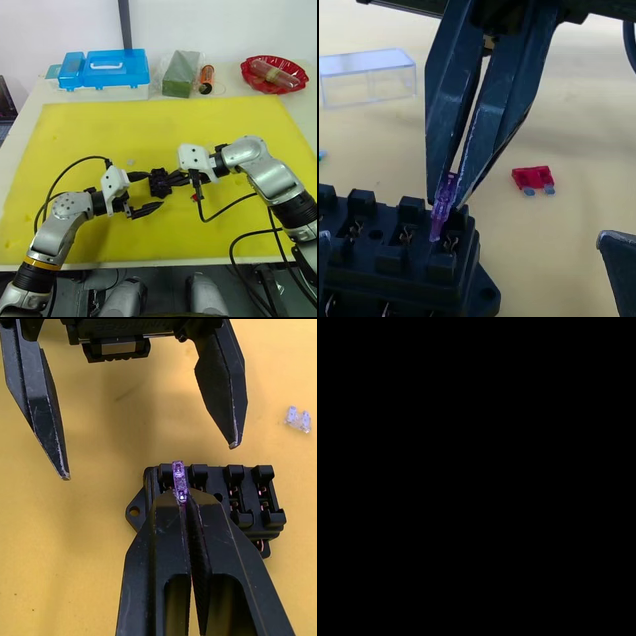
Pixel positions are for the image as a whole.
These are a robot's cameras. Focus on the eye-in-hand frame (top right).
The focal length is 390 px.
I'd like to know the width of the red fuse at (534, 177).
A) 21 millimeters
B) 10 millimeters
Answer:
A
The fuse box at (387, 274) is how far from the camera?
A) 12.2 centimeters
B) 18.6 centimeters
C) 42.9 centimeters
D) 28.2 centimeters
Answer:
A
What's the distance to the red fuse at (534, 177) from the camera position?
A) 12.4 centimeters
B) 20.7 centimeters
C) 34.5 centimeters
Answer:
B
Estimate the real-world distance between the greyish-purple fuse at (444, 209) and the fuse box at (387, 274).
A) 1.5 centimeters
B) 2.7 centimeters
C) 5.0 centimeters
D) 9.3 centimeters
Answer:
B
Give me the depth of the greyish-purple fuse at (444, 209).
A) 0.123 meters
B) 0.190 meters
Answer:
A
